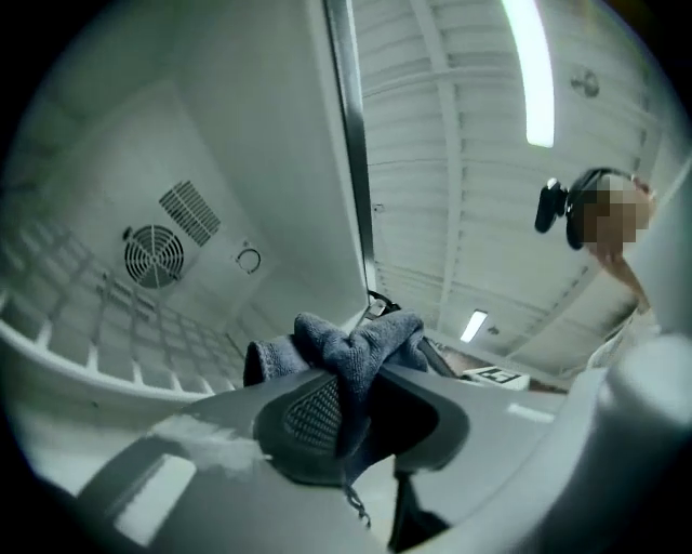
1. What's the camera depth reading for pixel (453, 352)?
about 302 cm
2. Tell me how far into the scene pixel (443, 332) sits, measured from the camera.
about 356 cm
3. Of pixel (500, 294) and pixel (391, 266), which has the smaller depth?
pixel (500, 294)
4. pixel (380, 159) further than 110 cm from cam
yes
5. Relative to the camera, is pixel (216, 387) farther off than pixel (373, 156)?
no
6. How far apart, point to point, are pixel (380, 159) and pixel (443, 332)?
about 379 cm
